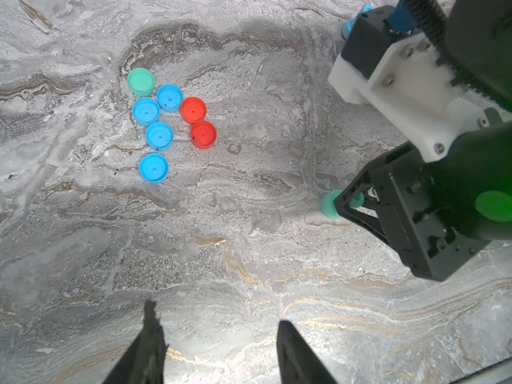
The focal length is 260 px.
Input: sideways and vertical correction to aim the gripper at the small red cap seen at 204,134?
A: left 0.016 meters; up 0.021 meters
B: left 0.016 meters; down 0.021 meters
Output: A: left 0.016 meters; up 0.021 meters
Input: Would the tool's pointing direction hit within 0.03 meters of the blue cap seen at 153,165?
A: No
B: Yes
Output: A: No
Input: how much further forward from the jaw tips to the blue cap seen at 153,165
A: 0.162 meters
B: 0.268 meters
Output: A: 0.162 meters
Input: Measure the sideways offset of the green cap seen at 140,78 from the jaws.
A: right 0.081 meters
B: left 0.081 meters
Output: B: left 0.081 meters
Input: Determine if the end effector, advanced 0.1 meters along its pointing direction, would still be short of the small red cap seen at 204,134.
A: No
B: Yes
Output: B: Yes
Input: Give me the range from the camera to the green cap seen at 140,78.
A: 0.444 meters
B: 0.260 meters
Output: B: 0.260 meters
